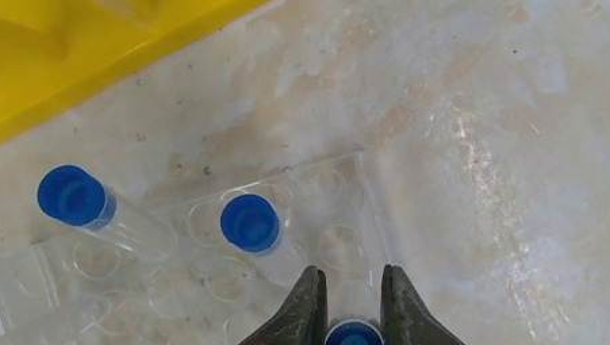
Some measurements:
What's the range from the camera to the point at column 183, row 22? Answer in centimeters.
21.0
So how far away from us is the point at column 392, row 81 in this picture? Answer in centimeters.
21.8
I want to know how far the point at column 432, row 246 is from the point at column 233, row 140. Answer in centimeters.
8.5
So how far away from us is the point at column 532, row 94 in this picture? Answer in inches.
8.5
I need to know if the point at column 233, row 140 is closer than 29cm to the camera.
yes
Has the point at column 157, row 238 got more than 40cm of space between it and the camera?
no
